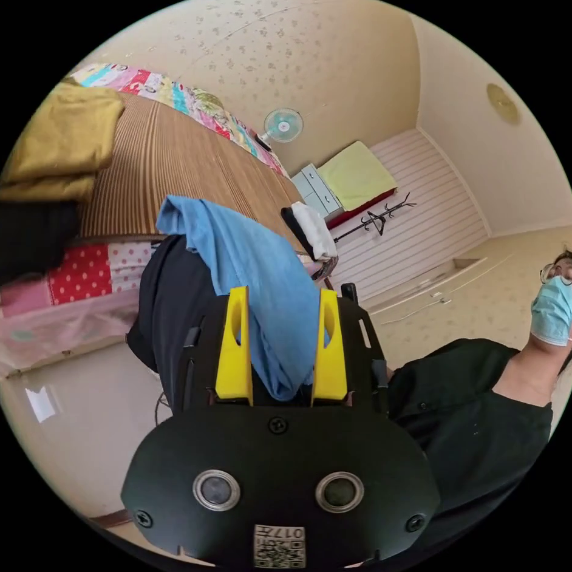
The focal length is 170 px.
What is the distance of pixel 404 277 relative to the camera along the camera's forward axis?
2.86 m

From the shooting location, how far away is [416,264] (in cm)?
270.8

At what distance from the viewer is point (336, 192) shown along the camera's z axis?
2.78m

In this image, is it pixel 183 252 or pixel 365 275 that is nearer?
pixel 183 252

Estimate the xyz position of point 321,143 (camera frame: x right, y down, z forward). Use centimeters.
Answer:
(59.4, -244.3, 230.8)

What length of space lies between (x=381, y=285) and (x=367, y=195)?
1.70 m

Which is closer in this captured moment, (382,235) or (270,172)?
(270,172)

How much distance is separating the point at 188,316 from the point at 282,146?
114.80 inches

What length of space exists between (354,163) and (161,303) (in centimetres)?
352.9

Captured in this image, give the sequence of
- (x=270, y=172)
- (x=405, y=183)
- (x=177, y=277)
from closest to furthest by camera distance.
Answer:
(x=177, y=277) < (x=270, y=172) < (x=405, y=183)

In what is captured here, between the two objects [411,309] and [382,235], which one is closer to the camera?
[411,309]

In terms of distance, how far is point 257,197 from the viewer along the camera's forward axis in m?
0.82

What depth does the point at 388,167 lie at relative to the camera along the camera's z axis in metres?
2.56

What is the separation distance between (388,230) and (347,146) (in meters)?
1.80

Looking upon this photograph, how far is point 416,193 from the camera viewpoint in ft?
7.97

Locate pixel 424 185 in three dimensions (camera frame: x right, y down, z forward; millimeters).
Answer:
(2639, -1966, 2324)

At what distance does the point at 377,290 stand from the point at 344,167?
243.0 centimetres

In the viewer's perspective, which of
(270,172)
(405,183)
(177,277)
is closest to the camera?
(177,277)

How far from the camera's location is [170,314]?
0.24 metres

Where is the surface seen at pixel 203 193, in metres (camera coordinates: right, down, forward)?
(-0.281, -0.316, 0.499)

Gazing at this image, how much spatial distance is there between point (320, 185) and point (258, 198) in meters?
2.41

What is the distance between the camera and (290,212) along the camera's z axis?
3.367 ft

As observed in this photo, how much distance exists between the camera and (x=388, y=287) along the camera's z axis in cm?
302.5
